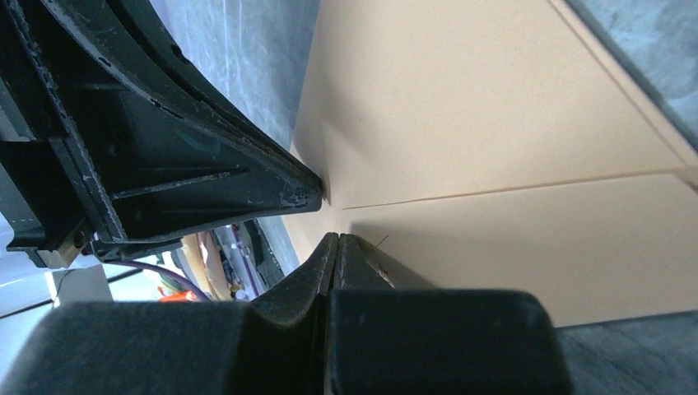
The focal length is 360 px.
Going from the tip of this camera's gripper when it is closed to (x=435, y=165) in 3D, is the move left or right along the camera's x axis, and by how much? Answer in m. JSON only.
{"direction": "right", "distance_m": 0.026}

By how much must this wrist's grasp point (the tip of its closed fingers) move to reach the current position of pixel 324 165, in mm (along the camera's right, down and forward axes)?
(-8, -32, 6)

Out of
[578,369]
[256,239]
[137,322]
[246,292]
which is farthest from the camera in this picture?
[246,292]

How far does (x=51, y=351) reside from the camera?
1.22 inches

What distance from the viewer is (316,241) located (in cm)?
20.0

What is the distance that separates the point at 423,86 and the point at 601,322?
2.40 inches

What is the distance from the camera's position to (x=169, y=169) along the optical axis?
139 millimetres

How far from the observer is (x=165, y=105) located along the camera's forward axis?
4.54 inches

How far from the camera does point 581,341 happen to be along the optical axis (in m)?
0.07

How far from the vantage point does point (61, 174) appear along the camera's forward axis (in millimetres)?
123

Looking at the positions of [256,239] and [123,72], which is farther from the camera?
[256,239]

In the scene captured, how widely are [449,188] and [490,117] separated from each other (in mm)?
23

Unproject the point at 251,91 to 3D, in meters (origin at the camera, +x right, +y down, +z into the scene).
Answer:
(-0.068, -0.068, 0.232)

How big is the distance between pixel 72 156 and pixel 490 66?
0.13 m

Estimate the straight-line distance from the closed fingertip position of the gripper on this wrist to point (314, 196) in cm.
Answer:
2.4

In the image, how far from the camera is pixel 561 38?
5.5cm

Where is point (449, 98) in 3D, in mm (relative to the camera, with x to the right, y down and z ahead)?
(21, -22, 80)

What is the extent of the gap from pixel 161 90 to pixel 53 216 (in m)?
0.06

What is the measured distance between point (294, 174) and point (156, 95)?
0.187 ft

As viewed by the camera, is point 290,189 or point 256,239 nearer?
point 290,189

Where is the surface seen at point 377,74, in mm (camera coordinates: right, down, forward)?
(6, -34, 101)

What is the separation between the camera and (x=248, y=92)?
0.782 feet

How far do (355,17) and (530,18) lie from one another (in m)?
0.06

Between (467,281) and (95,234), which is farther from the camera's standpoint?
(95,234)

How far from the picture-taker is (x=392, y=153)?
10.6 cm

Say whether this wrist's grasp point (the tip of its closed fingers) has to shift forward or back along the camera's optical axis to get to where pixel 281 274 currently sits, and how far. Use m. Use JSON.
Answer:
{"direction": "forward", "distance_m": 0.185}

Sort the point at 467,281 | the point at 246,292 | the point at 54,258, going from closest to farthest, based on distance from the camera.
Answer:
the point at 467,281 → the point at 54,258 → the point at 246,292
